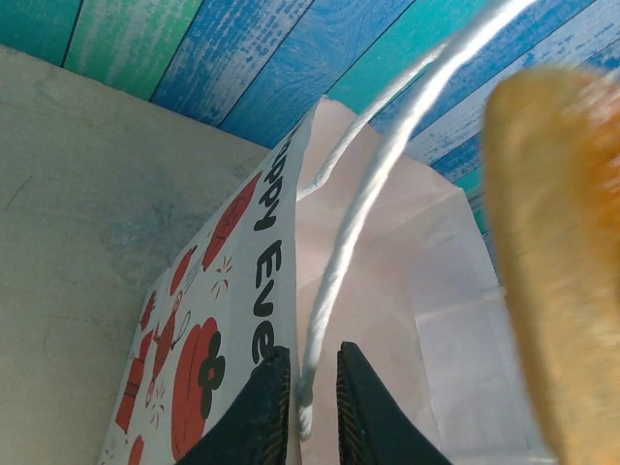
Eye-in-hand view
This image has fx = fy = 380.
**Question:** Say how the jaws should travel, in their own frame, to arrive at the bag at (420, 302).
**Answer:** 6.7 centimeters right, 7.2 centimeters down, 12.0 centimeters forward.

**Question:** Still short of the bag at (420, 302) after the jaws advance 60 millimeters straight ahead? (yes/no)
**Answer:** Yes.

